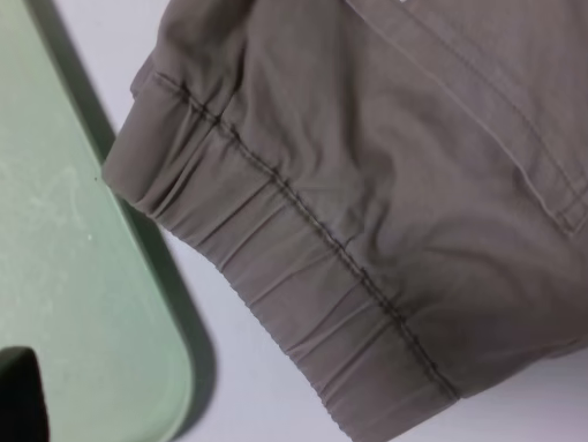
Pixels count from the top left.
Is the point at <205, 263> or is the point at <447, 100> the farther one from the camera? -> That would be the point at <205, 263>.
Distance between the point at <195, 316> and the point at <283, 403> please -> I get 5.0 centimetres.
closer one? the point at <195, 316> / the point at <518, 229> -> The point at <518, 229> is in front.
Tell me how far into the scene the point at <389, 434> sits, measured from the camera. -> The depth is 25.0 centimetres.
